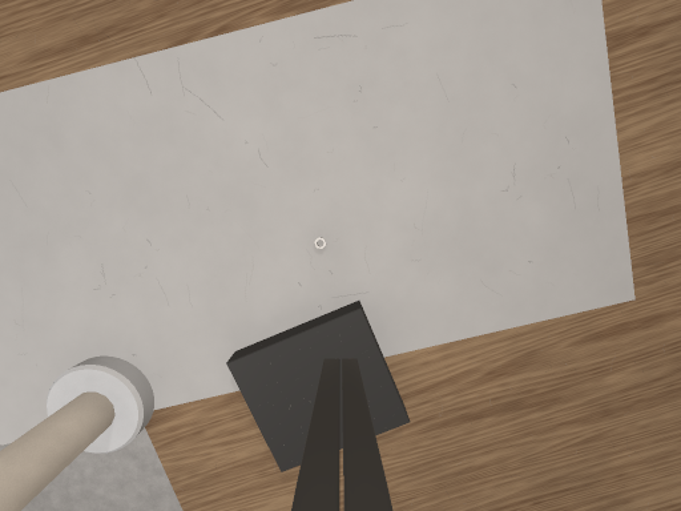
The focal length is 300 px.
(1) In this picture, how far from the camera is the box at (294,374)? Use a full sentence.
Solution: Seen from the camera, the box at (294,374) lies at a depth of 27.2 cm.
(2) What is the distance between the camera and the surface at (385,129)? Tell me briefly.
Solution: The depth of the surface at (385,129) is 26.9 cm.
(3) The surface at (651,325) to the box at (294,374), how far? Use a full sentence.
Solution: The surface at (651,325) and the box at (294,374) sit about 34.5 cm from each other.
(4) depth of the surface at (121,236)
Use a full sentence.
Solution: Relative to the camera, the surface at (121,236) sits at a depth of 28.0 cm.
(5) What's the range from the camera to the surface at (651,325)? Use a full sentence.
Solution: The distance from the camera to the surface at (651,325) comes out to 29.5 cm.
(6) please estimate depth for the surface at (249,361)
Use a full sentence.
Solution: The distance between the lens and the surface at (249,361) is 27.0 cm.
(7) What's the distance to the surface at (474,218) from the camera position? Use a full sentence.
Solution: Relative to the camera, the surface at (474,218) sits at a depth of 28.0 cm.
(8) Depth to the surface at (426,233), please. Use a full sentence.
Solution: In this image, the depth of the surface at (426,233) is roughly 28.2 cm.
